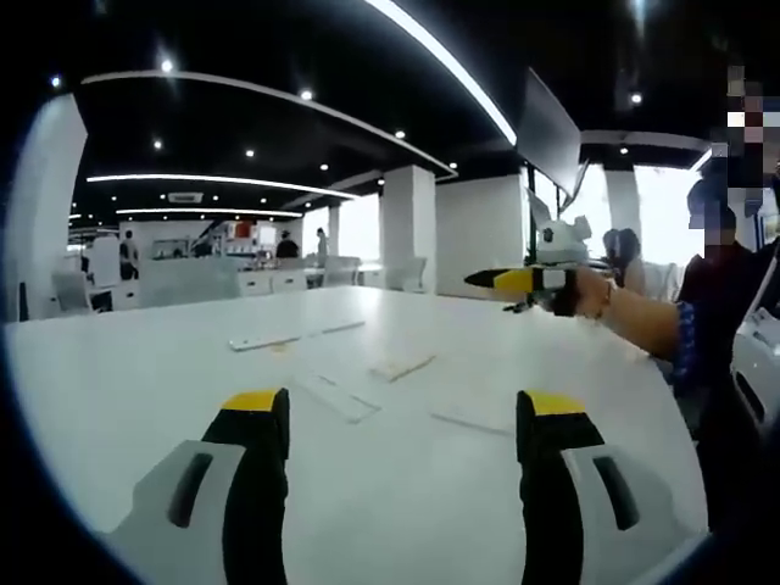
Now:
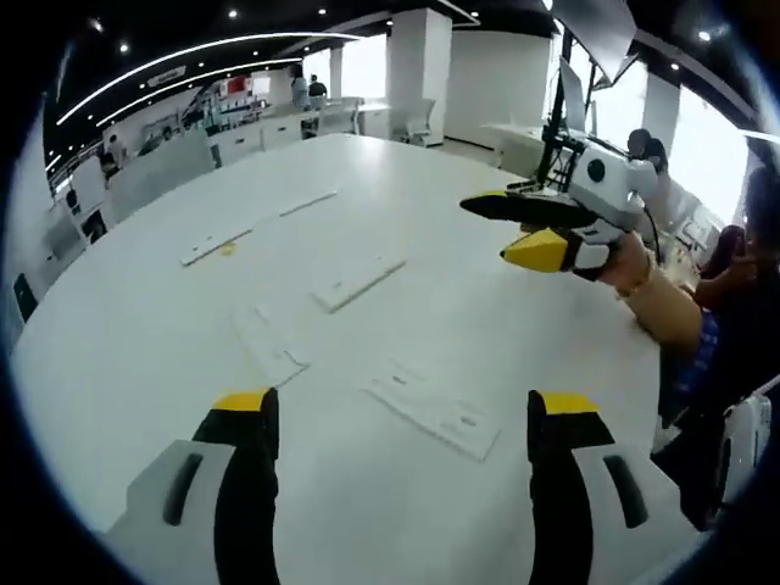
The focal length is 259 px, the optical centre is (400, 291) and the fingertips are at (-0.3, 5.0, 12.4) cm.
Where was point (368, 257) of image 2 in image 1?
[409, 352]
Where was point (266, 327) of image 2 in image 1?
[335, 387]
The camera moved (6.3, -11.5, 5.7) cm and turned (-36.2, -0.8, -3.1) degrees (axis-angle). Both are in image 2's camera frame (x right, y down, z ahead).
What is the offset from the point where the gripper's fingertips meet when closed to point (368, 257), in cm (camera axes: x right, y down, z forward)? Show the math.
Same point in image 1: (409, 352)
Lens distortion: small
With the camera's turn undone = (409, 352) rotated by (36.2, 0.8, 3.1) degrees = (415, 182)
Parallax in y = 182 - 257 = -75 px
Pixels from centre = 182 - 291 = -109 px
Depth = (focal length · move down - pixels from centre · move ahead) / parallax = (259 · (-11.5) - (-109) · 5.7) / (-75) = (-2978.5 - (-621.3)) / (-75) = -2357.2 / (-75) = 31.4 cm
Right of the camera = (x - centre x) · depth / focal length = (368 - 400) · 31.4 / 259 = -3.9 cm
Down from the camera = (y - centre y) · depth / focal length = (257 - 291) · 31.4 / 259 = -4.1 cm
Offset = (right, down, depth) - fingertips = (-3.9, -4.1, 31.4) - (-0.3, 5.0, 12.4) = (-3.6, -9.1, 19.0) cm
Would closing now pinch that exact spot? no
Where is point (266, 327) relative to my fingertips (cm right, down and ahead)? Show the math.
Same point in image 1: (335, 387)
Lens distortion: small
With the camera's turn undone = (335, 387) rotated by (36.2, 0.8, 3.1) degrees = (340, 214)
Parallax in y = 214 - 327 = -113 px
Pixels from centre = 214 - 291 = -77 px
Depth = (focal length · move down - pixels from centre · move ahead) / parallax = (259 · (-11.5) - (-77) · 5.7) / (-113) = (-2978.5 - (-438.9)) / (-113) = -2539.6 / (-113) = 22.5 cm
Right of the camera ≈ -13.0 cm
Down from the camera ≈ 3.5 cm
Offset = (right, down, depth) - fingertips = (-13.0, 3.5, 22.5) - (-0.3, 5.0, 12.4) = (-12.7, -1.5, 10.1) cm
Would closing now pinch that exact spot? no
